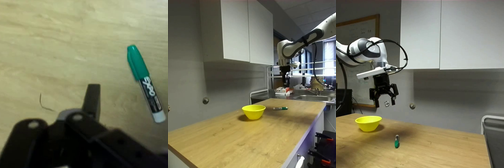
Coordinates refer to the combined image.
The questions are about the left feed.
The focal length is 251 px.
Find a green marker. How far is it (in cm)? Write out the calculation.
Pixel: (150, 93)
Endpoints: (129, 45), (161, 122)
Span in the image = sqrt((161 - 129)^2 + (122 - 45)^2) = 83 px
Physical span: about 12.9 cm
Depth = focal length * physical span / span in the image = 251 * 12.9 / 83 = 39.0 cm
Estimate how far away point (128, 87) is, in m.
0.398
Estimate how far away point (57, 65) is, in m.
0.415
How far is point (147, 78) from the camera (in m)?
0.368
